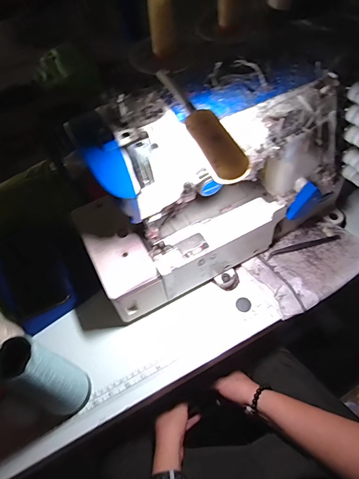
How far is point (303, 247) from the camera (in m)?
0.629
